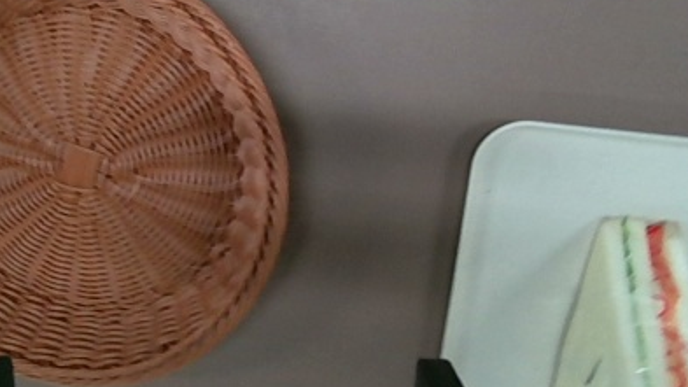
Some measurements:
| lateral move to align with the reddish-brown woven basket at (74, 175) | 4.9 in to the left |
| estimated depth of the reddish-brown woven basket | 18.8 in |
